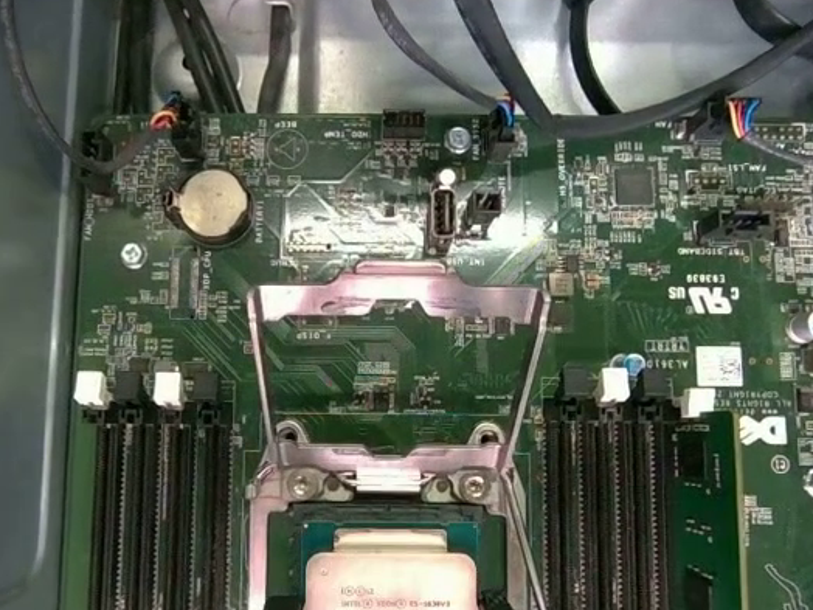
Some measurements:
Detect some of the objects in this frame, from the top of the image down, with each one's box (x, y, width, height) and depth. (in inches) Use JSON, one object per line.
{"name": "black cable", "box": [258, 6, 34, 107], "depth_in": 7.9}
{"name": "silver screw", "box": [444, 126, 29, 29], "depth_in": 7.1}
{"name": "silver screw", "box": [119, 242, 28, 28], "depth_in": 7.0}
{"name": "silver screw", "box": [461, 475, 28, 26], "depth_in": 6.5}

